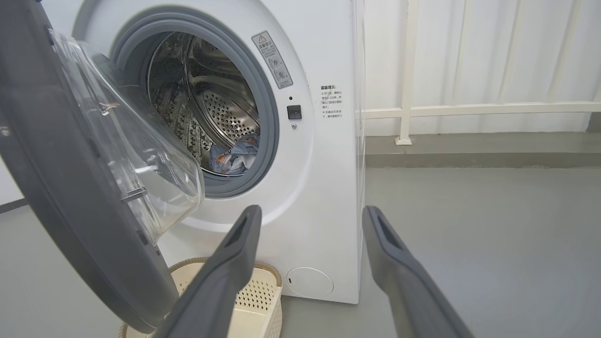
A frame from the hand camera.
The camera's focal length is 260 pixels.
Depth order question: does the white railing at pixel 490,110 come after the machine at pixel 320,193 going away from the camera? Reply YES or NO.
YES.
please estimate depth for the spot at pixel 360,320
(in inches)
20.7 inches.
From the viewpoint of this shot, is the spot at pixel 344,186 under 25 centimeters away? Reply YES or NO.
NO.
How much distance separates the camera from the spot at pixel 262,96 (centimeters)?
38.7 centimeters.
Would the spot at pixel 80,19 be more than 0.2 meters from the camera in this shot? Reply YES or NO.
YES.
